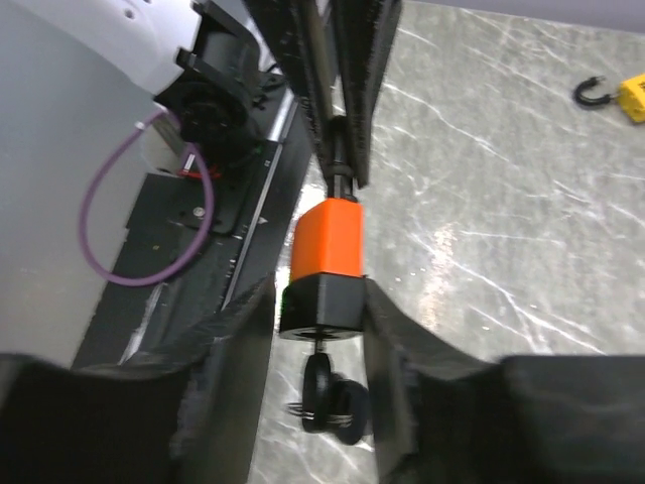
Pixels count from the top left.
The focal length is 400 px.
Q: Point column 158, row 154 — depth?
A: roughly 0.435 m
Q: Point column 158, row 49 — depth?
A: roughly 0.274 m
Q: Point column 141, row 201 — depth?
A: roughly 0.416 m
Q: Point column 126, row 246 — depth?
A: roughly 0.401 m
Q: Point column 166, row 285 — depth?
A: roughly 0.386 m
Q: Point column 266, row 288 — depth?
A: roughly 0.132 m
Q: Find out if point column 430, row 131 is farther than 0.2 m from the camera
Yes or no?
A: yes
